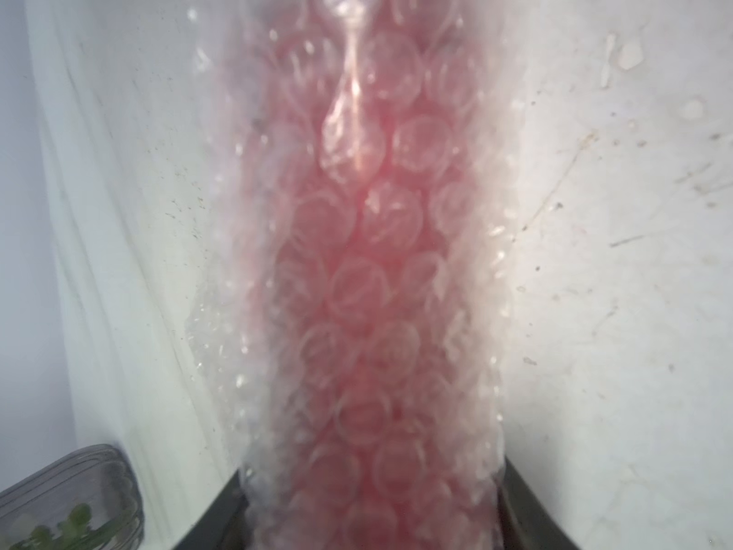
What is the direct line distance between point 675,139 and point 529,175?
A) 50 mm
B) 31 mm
B) 31 mm
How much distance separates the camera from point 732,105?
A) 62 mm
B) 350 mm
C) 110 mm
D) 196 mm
A) 62 mm
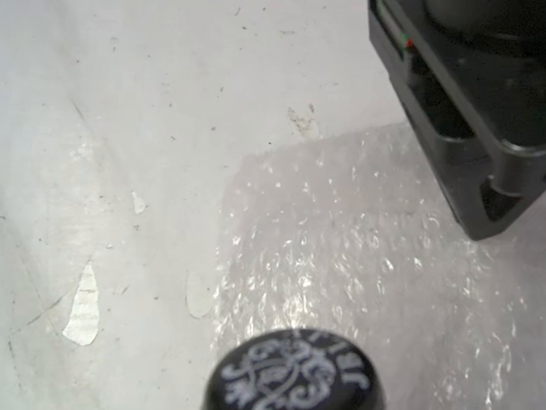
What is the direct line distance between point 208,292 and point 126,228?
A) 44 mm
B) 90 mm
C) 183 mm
A) 44 mm
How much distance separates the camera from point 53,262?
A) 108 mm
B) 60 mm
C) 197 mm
C) 197 mm
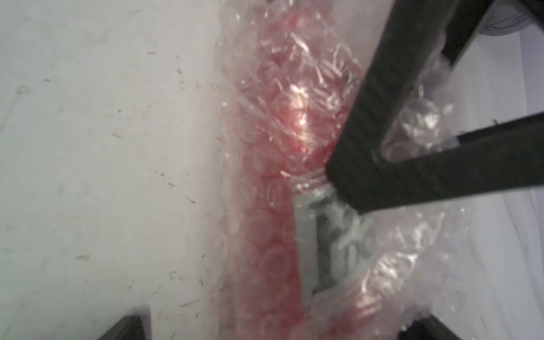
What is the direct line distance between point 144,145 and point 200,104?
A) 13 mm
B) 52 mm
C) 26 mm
C) 26 mm
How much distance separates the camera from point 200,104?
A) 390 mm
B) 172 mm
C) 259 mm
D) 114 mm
D) 114 mm
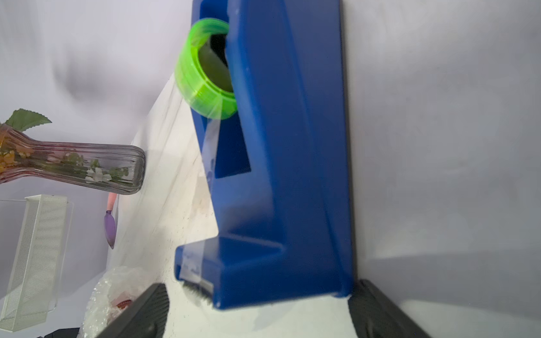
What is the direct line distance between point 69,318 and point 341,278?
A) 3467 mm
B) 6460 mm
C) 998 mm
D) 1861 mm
C) 998 mm
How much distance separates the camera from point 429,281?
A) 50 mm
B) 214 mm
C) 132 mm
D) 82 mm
D) 82 mm
